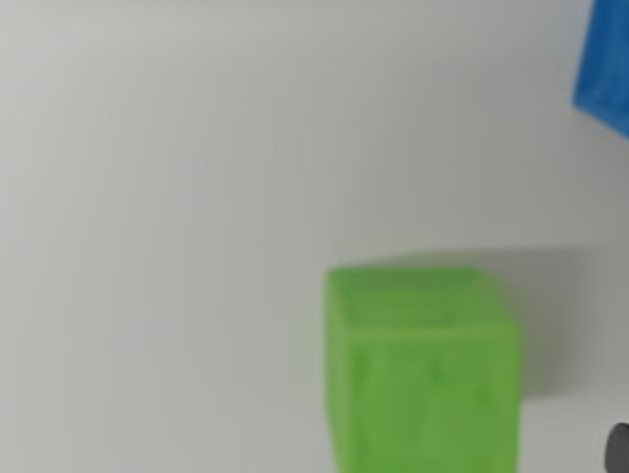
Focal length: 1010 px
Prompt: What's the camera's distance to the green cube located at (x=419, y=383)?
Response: That's 0.315 m.

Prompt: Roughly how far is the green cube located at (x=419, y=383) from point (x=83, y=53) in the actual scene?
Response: 0.151 m

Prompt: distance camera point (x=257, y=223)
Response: Estimated at 0.350 m.

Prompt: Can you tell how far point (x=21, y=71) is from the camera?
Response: Depth: 0.328 m.

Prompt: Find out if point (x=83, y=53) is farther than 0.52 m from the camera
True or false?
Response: false

